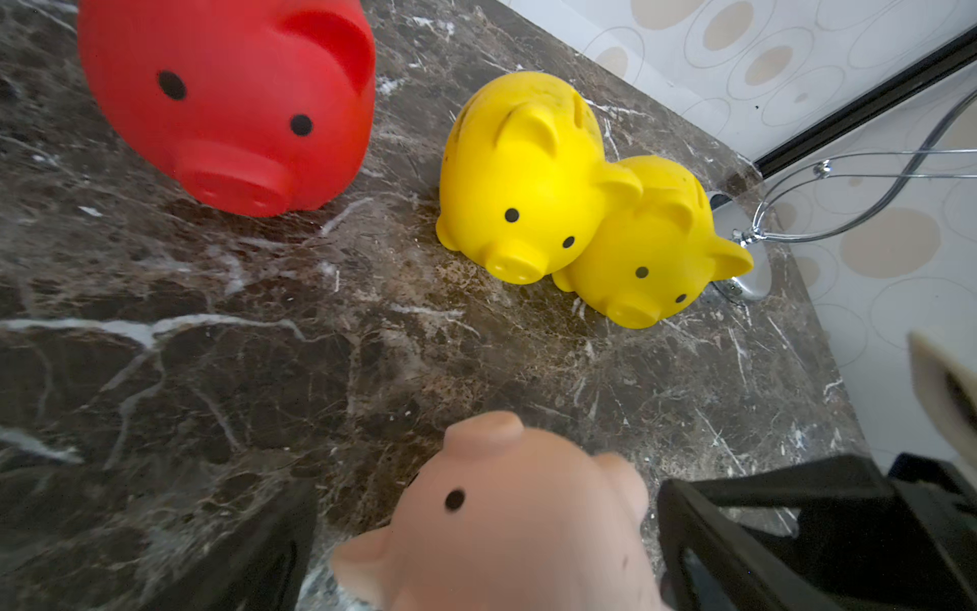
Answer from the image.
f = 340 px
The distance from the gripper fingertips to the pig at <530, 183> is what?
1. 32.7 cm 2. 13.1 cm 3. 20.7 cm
2. 13.1 cm
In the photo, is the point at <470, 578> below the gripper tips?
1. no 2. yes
2. yes
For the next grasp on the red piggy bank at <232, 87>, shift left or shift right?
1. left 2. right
1. left
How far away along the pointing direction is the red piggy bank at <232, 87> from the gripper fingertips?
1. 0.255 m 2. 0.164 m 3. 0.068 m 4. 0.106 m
3. 0.068 m
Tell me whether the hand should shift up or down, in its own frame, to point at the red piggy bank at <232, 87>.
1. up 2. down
1. up
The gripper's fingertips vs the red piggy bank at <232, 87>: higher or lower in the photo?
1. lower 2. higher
1. lower
